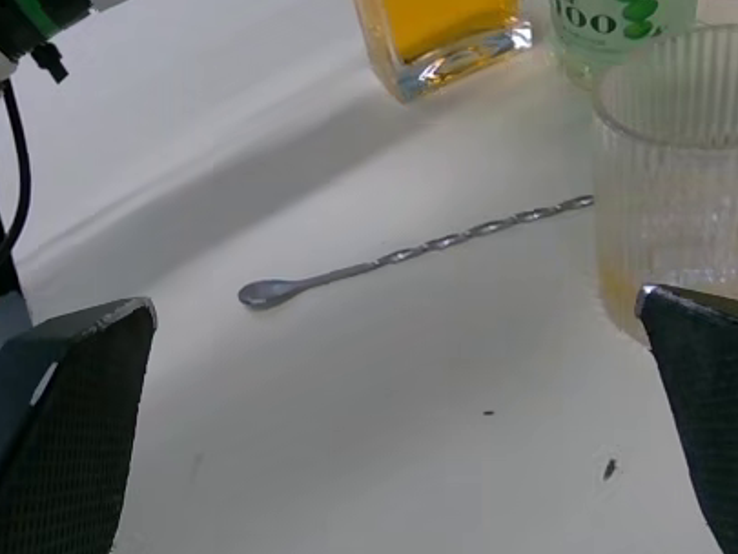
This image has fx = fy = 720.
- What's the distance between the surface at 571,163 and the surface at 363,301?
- approx 12.3 cm
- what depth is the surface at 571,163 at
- Maybe 34.5 cm.
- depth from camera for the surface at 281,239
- 35.4 cm, roughly.
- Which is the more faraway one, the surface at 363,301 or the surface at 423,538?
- That would be the surface at 363,301.
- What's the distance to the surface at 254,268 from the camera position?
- Maybe 34.4 cm.
